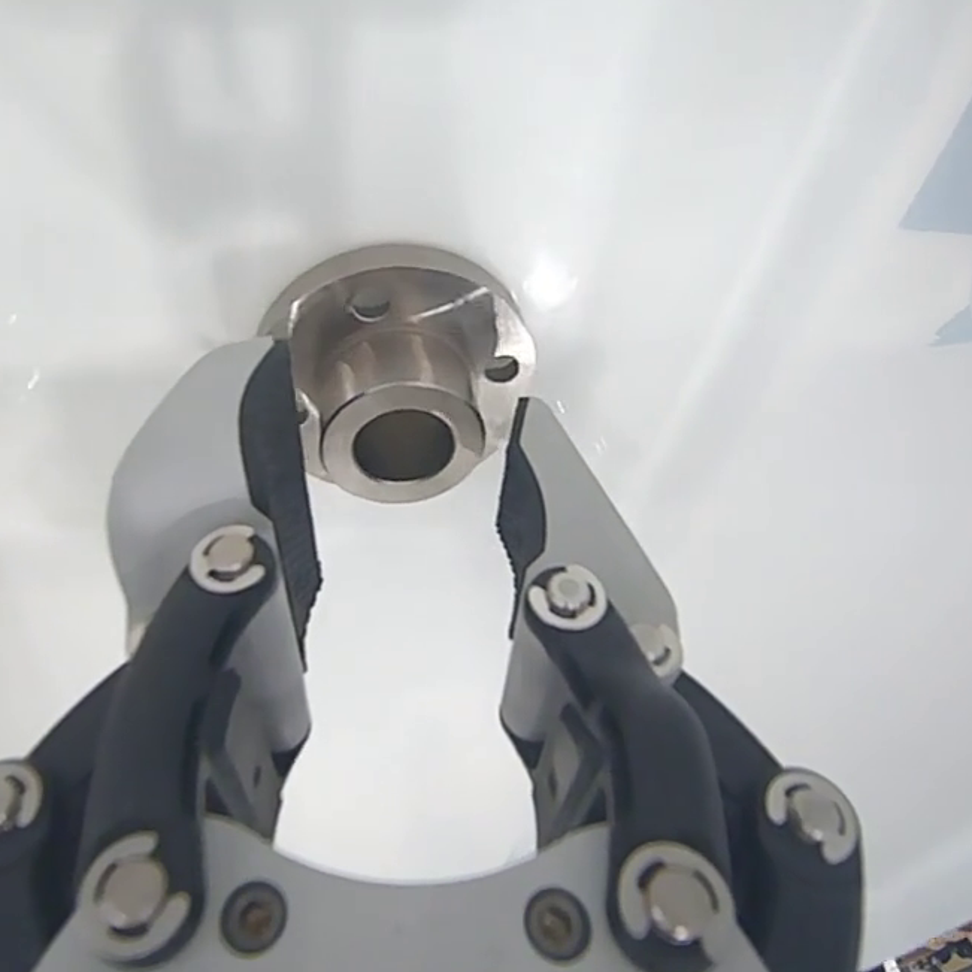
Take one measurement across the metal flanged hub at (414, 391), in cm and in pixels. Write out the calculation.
Actual size ≈ 4.8 cm
Endpoints: (363, 247), (449, 488)
Apparent size = √((449 - 363)² + (488 - 247)²) = 256 px
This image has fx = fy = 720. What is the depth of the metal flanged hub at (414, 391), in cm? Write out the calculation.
Depth = focal length · actual size / apparent size = 720 · 4.8 / 256 = 13.5 cm
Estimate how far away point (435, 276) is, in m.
0.13
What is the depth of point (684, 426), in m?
0.17
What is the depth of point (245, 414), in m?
0.11
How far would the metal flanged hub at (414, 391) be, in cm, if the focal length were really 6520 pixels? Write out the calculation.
Depth = focal length · actual size / apparent size = 6520 · 4.8 / 256 = 122.2 cm
